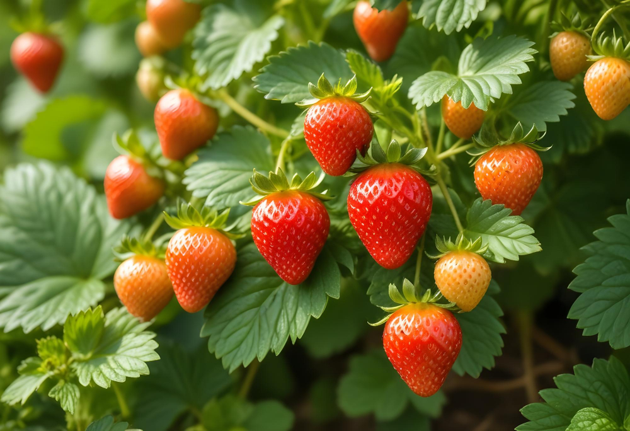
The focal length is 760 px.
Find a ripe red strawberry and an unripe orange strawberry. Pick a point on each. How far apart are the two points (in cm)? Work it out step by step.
Ripe red strawberry: pixel (290, 226), depth ≈ 29.9 cm
Unripe orange strawberry: pixel (509, 175), depth ≈ 29.1 cm
Difference in the image plane ≈ 8.7 cm
Depth difference = 29.9 − 29.1 = 0.8 cm
Straight-line distance = √(difference in the image plane² + depth difference²) = √(8.7² + 0.8²) = 8.7 cm
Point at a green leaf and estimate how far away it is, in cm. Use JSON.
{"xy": [265, 307], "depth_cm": 32.2}
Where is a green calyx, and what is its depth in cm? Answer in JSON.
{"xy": [284, 185], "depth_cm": 30.7}
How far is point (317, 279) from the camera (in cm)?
31.8
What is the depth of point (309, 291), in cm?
31.7
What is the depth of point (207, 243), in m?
0.319
